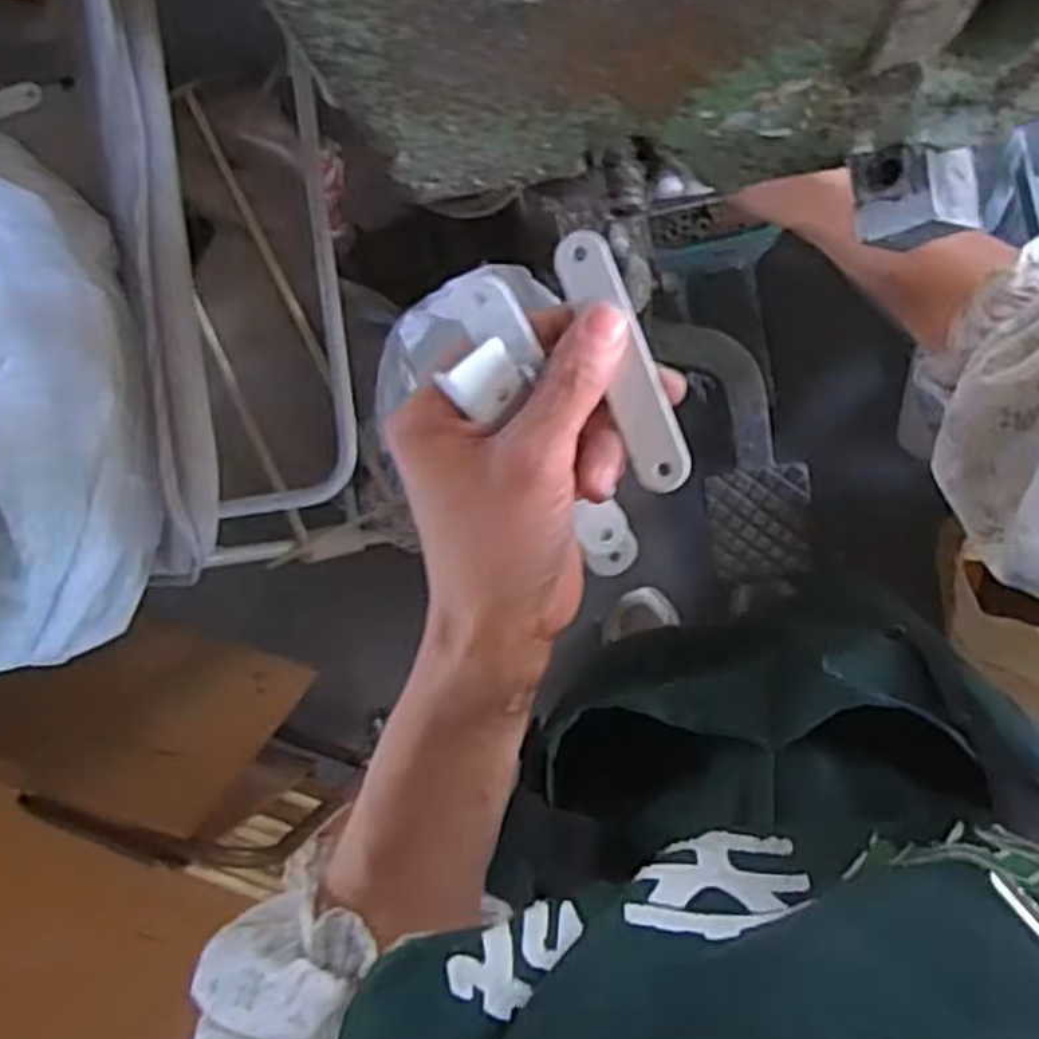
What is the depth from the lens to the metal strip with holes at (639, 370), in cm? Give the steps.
Edge pixels: (570, 233), (672, 492)
Real span parallel to the image plane ≈ 9.2 cm
Span in the image = √((672 − 570)² + (492 − 233)²) = 278 px
Focal length ≈ 980 px
Distance from the camera = focal length × real span / span in the image = 980 × 9.2 / 278 = 32.4 cm
